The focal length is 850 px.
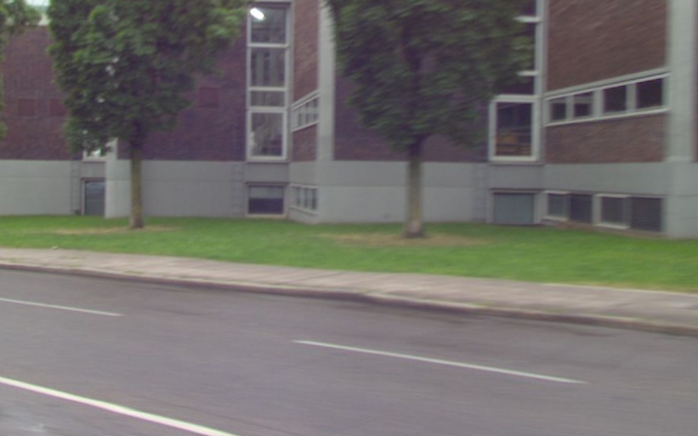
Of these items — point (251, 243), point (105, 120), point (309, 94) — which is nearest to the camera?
point (251, 243)

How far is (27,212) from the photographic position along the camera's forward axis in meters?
37.8

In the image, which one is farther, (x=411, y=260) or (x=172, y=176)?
(x=172, y=176)

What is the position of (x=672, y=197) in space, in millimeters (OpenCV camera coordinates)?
(7420, -493, 20816)

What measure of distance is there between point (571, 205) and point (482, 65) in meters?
10.1

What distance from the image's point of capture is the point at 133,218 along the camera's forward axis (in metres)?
25.9

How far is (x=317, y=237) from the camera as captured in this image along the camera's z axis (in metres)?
22.5

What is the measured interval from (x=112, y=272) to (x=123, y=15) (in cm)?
1014

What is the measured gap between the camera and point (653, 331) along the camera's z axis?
1029cm

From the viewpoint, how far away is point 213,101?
106 ft

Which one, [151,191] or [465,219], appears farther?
[151,191]

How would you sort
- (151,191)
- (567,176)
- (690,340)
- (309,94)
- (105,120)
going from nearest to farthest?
(690,340) < (105,120) < (567,176) < (309,94) < (151,191)

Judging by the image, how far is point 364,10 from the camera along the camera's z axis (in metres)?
19.2

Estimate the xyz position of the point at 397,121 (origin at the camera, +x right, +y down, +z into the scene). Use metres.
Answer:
(1.06, -2.16, 19.66)

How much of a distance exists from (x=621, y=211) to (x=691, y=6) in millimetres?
8814

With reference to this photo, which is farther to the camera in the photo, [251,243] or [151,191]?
[151,191]

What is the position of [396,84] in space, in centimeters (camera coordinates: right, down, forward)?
(101, -291, 1914)

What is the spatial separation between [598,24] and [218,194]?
596 inches

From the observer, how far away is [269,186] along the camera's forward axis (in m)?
33.1

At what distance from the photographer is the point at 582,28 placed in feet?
82.0

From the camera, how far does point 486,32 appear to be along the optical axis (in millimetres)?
18791

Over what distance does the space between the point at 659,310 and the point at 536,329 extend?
167cm

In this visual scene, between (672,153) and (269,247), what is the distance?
964 centimetres
